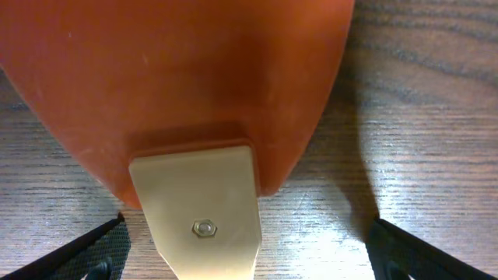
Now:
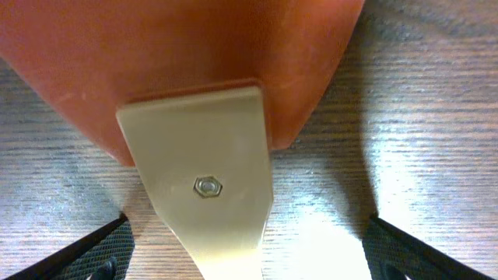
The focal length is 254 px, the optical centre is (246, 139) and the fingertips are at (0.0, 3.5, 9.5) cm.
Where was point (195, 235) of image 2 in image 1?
[192, 267]
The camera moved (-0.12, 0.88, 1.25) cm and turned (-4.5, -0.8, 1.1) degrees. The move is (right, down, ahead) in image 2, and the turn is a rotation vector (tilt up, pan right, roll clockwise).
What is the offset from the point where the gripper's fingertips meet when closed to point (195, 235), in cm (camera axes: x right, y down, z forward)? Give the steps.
Same point in image 1: (192, 267)
Lens distortion: small, but there's too little parallax to triangulate reliably
Estimated depth ≈ 7.5 cm
Right of the camera = (x - centre x) × depth / focal length = (195 - 246) × 7.5 / 254 = -1.5 cm
Down from the camera = (y - centre y) × depth / focal length = (235 - 139) × 7.5 / 254 = 2.8 cm
From the fingertips = (right, down, depth) - fingertips = (-1.5, 2.8, 7.5) - (0.0, 3.5, 9.5) = (-1.5, -0.7, -2.0) cm
Is that point where the fingertips would close? maybe
